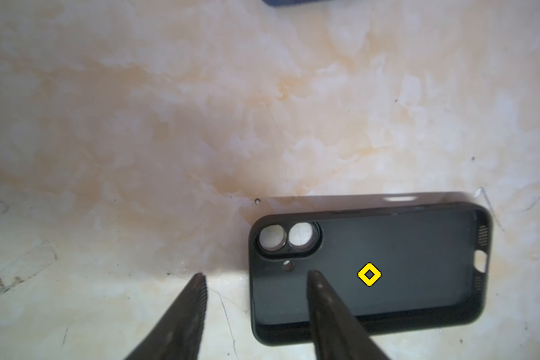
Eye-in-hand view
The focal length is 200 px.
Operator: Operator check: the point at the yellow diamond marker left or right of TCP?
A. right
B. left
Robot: A
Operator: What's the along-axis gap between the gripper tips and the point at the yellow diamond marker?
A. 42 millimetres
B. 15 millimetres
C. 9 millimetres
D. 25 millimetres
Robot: D
